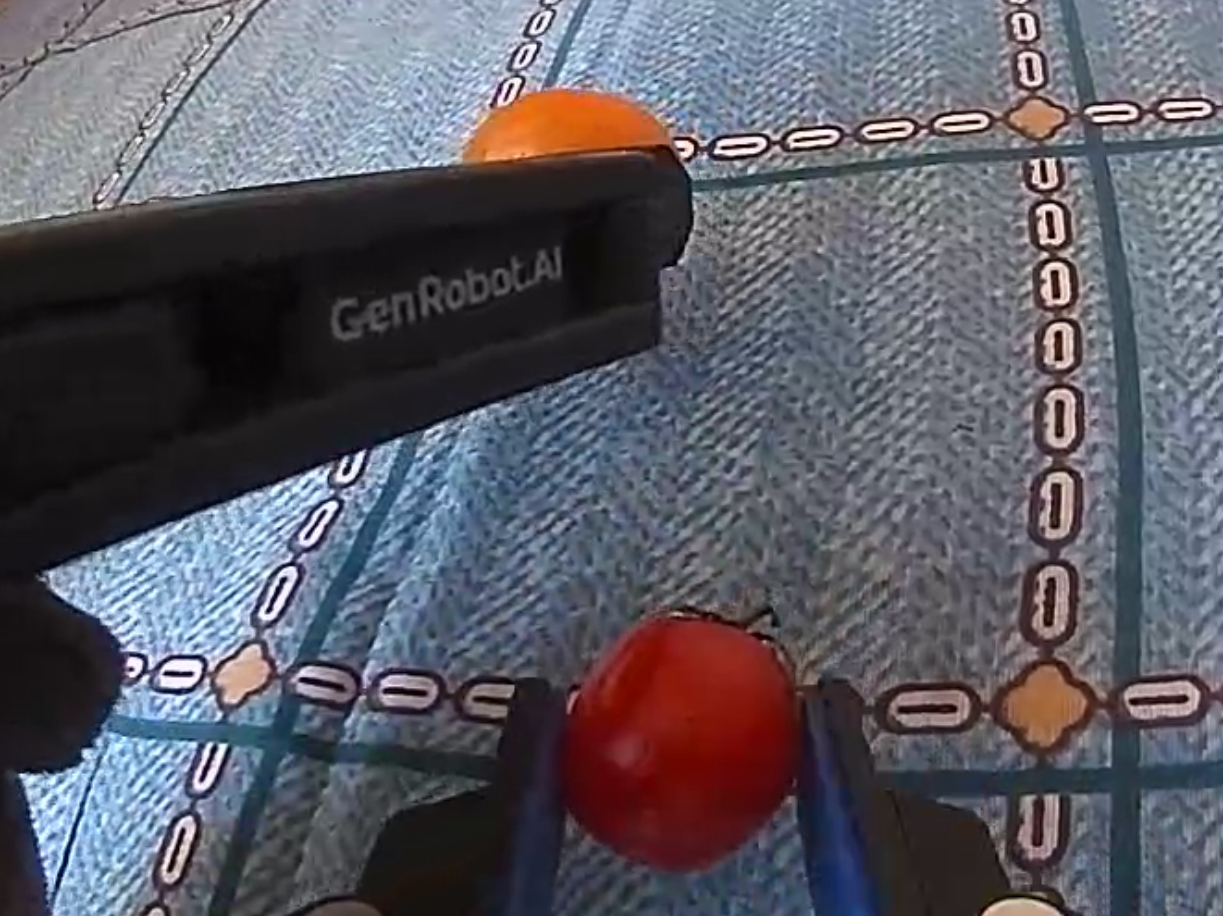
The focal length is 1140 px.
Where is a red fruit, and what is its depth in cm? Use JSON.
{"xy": [679, 735], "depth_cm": 10.8}
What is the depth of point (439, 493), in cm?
19.9
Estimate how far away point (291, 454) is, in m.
0.08
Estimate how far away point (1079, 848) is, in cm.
13.0
